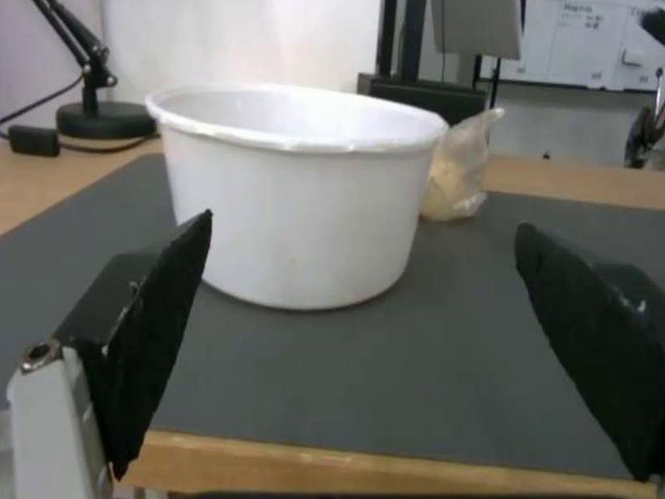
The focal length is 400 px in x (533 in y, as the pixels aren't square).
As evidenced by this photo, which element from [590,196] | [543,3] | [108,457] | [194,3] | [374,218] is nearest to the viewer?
[108,457]

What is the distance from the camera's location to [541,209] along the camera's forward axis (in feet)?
1.645

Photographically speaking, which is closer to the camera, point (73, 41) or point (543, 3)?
point (73, 41)

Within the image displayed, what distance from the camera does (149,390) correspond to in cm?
9.4

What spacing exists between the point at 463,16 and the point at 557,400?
189.5 cm

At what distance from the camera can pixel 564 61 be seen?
9.071ft

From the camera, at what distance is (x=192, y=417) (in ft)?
0.668

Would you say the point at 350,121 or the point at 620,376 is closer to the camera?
the point at 620,376

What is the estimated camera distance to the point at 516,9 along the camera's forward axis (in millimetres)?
1615

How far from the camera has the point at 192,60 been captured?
0.779 m

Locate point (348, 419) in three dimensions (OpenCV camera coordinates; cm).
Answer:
(0.8, 6.7, 21.2)

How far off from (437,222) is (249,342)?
0.263 metres

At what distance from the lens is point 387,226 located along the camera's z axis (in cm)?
27.5

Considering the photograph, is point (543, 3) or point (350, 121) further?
point (543, 3)

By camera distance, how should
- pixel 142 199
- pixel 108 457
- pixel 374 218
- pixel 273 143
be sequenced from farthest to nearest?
1. pixel 142 199
2. pixel 374 218
3. pixel 273 143
4. pixel 108 457

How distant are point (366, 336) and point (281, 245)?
0.236ft

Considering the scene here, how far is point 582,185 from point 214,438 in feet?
2.092

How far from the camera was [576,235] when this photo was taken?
443 millimetres

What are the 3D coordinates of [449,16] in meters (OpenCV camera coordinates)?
(0.566, -0.847, 1.903)

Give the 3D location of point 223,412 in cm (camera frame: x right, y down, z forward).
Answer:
(-5.6, 6.3, 20.8)

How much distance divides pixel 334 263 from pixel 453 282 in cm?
12.1

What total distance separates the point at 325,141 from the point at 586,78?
3258mm

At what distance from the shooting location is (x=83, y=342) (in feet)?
0.257
